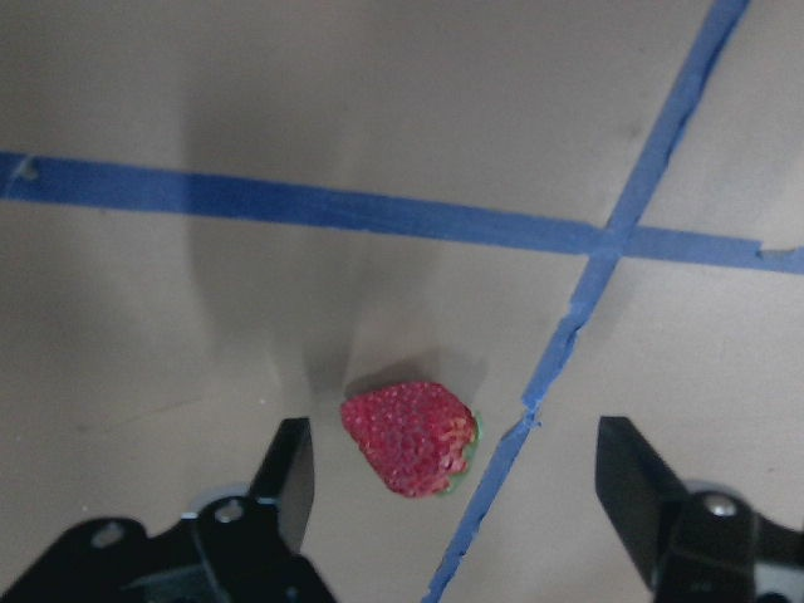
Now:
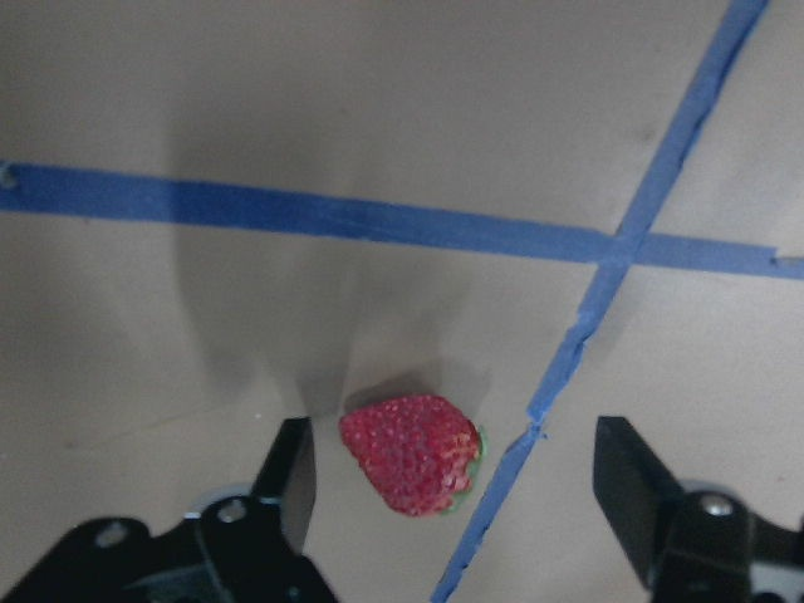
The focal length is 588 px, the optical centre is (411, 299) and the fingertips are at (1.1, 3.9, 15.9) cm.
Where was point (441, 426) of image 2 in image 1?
[439, 410]
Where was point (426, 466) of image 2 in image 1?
[424, 448]
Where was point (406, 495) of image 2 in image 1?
[405, 476]
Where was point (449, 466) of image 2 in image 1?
[445, 448]
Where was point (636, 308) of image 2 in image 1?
[626, 299]
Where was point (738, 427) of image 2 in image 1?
[728, 418]
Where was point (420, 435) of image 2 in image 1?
[418, 419]
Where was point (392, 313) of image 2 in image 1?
[392, 303]
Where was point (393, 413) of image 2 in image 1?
[393, 399]
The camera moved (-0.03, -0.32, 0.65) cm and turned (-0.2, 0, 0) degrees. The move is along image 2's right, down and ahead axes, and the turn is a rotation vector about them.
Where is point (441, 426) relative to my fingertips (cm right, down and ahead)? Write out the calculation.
In image 1: (439, 410)
Lens distortion: small
Corrected for the turn = (439, 410) rotated by (0.2, 0, 0) degrees = (439, 408)
Shift in y = 408 - 426 = -18 px
Pixels from centre = 408 - 299 = 109 px
Depth = (focal length × move down - pixels from centre × move ahead) / shift = (588 × (-0.32) - 109 × 0.65) / (-18) = (-188.16 - 70.85) / (-18) = -259.01 / (-18) = 14.4 cm
Right of the camera = (x - centre x) × depth / focal length = (441 - 411) × 14.4 / 588 = 0.7 cm
Down from the camera = (y - centre y) × depth / focal length = (426 - 299) × 14.4 / 588 = 3.1 cm
From the fingertips = (right, down, depth) - fingertips = (0.7, 3.1, 14.4) - (1.1, 3.9, 15.9) = (-0.4, -0.8, -1.5) cm
Would the fingertips close on that exact spot? maybe
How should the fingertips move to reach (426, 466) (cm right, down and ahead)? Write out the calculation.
In image 1: (424, 448)
Lens distortion: small
Corrected for the turn = (424, 448) rotated by (0.2, 0, 0) degrees = (424, 446)
Shift in y = 446 - 466 = -20 px
Pixels from centre = 446 - 299 = 147 px
Depth = (focal length × move down - pixels from centre × move ahead) / shift = (588 × (-0.32) - 147 × 0.65) / (-20) = (-188.16 - 95.55) / (-20) = -283.71 / (-20) = 14.2 cm
Right of the camera = (x - centre x) × depth / focal length = (426 - 411) × 14.2 / 588 = 0.4 cm
Down from the camera = (y - centre y) × depth / focal length = (466 - 299) × 14.2 / 588 = 4.0 cm
From the fingertips = (right, down, depth) - fingertips = (0.4, 4.0, 14.2) - (1.1, 3.9, 15.9) = (-0.7, 0.1, -1.7) cm
Would the fingertips close on that exact spot? yes
